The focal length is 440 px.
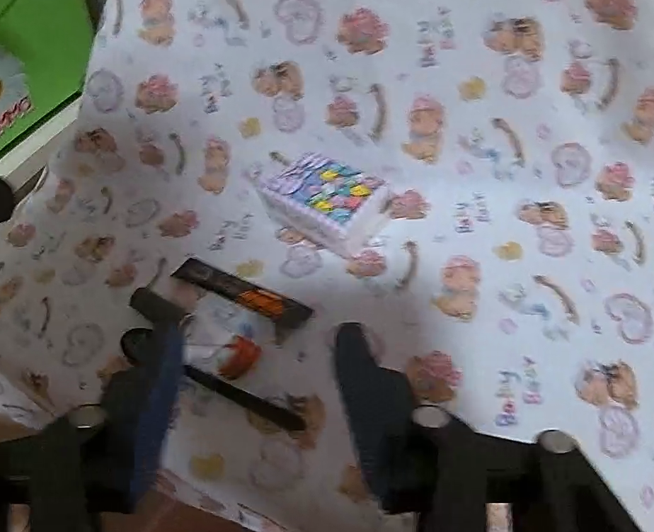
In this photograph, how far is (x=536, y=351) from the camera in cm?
21.2

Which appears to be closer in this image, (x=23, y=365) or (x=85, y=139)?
(x=23, y=365)

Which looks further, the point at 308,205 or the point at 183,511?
the point at 183,511

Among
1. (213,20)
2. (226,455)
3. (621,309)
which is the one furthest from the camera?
(213,20)

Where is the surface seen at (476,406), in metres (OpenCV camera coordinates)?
(0.075, 0.069, 0.198)

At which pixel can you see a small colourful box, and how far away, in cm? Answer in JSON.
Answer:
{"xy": [325, 200], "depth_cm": 27.1}

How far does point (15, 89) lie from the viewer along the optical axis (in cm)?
40.3

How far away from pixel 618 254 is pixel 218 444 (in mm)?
267

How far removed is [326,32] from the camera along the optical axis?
25.6 cm

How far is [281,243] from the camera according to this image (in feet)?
0.96

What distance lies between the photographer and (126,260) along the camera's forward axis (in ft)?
0.98

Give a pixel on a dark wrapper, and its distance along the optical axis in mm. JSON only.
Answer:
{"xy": [241, 295], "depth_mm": 255}

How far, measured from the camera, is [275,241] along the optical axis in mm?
295

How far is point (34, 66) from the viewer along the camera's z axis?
1.365 feet

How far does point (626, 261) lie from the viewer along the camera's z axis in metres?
0.24

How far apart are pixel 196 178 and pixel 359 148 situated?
14.0cm

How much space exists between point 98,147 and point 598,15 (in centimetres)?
39.4

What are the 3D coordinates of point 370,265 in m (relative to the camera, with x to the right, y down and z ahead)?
(0.027, 0.000, 0.269)

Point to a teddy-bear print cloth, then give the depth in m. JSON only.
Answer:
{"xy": [400, 26], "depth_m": 0.241}

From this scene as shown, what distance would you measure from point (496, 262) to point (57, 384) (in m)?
0.28

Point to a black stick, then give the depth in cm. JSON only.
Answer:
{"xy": [245, 398], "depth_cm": 21.2}
